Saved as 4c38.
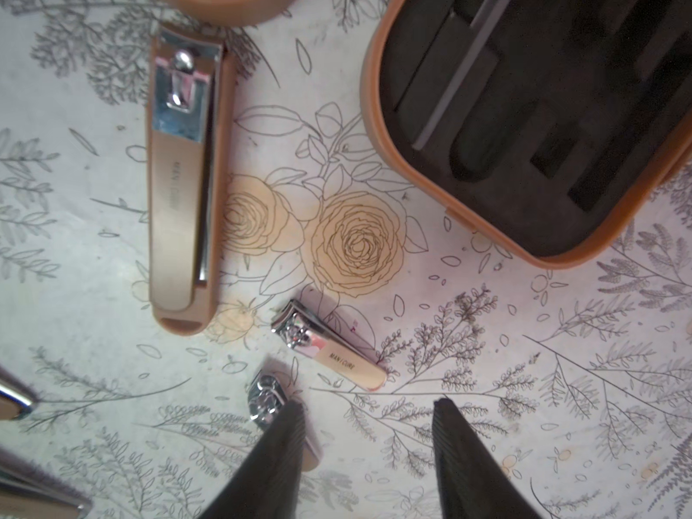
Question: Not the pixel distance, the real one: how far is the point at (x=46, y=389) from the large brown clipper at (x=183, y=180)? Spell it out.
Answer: Ten centimetres

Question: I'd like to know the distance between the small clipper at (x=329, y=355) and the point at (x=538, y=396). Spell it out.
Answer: Twelve centimetres

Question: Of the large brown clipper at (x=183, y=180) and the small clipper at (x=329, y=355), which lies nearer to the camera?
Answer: The large brown clipper

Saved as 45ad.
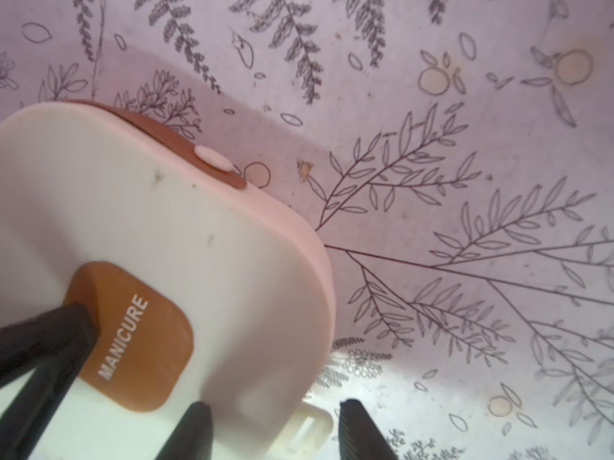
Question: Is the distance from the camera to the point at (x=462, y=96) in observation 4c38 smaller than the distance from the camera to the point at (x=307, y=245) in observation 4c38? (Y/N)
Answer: Y

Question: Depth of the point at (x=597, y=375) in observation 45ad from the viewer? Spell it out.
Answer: Eleven centimetres

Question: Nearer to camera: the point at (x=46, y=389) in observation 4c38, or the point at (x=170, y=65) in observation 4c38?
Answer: The point at (x=170, y=65) in observation 4c38

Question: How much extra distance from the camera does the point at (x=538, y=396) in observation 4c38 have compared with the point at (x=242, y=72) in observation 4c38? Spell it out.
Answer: Six centimetres

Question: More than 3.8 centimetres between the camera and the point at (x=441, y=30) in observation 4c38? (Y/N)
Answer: Y

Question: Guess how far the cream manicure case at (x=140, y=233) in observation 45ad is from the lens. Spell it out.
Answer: Eight centimetres

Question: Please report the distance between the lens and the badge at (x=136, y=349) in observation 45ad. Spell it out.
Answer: Nine centimetres

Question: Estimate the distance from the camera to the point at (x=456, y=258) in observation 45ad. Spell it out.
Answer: Eleven centimetres

